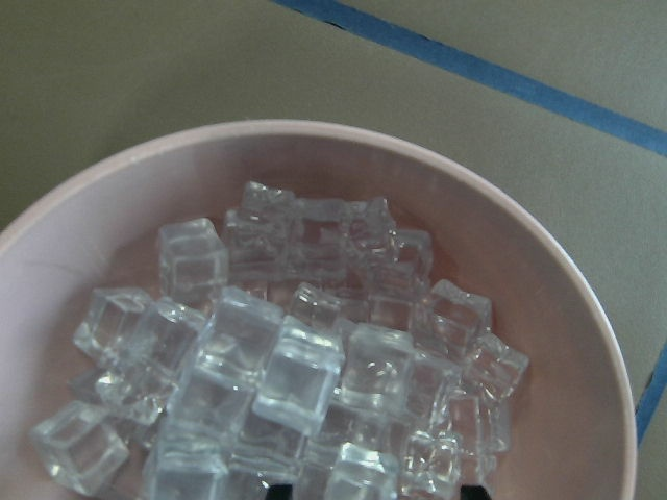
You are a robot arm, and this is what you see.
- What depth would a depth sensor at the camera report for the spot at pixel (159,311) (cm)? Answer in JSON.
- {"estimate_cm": 16.2}
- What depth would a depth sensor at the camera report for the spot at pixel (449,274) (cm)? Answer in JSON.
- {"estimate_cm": 18.7}
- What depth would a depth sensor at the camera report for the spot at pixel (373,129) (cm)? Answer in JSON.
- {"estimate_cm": 21.7}
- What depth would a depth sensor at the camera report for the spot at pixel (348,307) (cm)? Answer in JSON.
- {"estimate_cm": 18.6}
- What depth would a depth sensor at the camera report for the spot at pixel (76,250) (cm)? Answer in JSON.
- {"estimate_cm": 14.7}
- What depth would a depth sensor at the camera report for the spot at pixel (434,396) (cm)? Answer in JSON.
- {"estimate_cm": 18.1}
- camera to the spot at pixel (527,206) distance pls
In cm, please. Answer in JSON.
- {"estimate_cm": 22.7}
